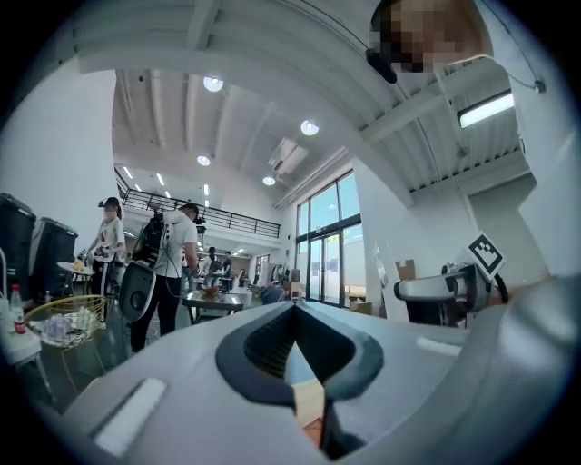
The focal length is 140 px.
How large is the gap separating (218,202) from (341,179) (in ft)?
18.130

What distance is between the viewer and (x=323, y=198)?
16.926 ft

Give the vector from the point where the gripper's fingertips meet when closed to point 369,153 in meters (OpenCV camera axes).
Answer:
(0.893, -0.979, 1.219)

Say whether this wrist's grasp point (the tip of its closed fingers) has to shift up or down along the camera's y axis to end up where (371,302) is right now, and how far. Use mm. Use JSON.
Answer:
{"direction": "down", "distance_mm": 1368}

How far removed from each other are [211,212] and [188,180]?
2.029m

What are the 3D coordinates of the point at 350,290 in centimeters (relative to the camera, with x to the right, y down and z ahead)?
(161.7, 154.8, 344.0)

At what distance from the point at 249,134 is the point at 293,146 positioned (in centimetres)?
187.8

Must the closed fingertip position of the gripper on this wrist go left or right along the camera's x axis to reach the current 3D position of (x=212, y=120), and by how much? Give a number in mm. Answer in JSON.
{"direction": "left", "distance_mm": 2985}

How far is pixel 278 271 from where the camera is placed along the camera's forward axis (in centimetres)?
567.6

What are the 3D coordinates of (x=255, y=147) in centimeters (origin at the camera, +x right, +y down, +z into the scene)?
(-146.7, -349.3, 491.2)

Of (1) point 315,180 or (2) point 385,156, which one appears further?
(1) point 315,180

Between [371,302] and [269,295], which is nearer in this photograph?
[269,295]

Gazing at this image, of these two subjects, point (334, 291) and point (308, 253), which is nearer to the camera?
point (334, 291)

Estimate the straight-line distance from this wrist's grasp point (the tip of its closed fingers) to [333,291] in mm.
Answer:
4405

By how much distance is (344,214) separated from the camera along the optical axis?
4124 millimetres

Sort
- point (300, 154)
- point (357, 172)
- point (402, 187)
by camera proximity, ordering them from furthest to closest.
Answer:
point (300, 154)
point (357, 172)
point (402, 187)

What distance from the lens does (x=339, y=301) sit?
361.9 centimetres

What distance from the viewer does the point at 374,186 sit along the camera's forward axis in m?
3.058

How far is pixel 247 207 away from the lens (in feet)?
20.828

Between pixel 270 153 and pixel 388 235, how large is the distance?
5132mm

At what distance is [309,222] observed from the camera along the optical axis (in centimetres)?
564.5

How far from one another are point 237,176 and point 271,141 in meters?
2.626

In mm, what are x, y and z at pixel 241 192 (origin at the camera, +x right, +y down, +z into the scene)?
(-2430, -1993, 6305)

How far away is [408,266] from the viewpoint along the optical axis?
2.022m

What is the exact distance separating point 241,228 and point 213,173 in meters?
3.055

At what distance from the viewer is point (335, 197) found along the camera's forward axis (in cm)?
462.9

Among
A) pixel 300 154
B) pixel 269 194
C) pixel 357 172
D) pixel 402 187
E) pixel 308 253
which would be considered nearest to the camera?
pixel 402 187
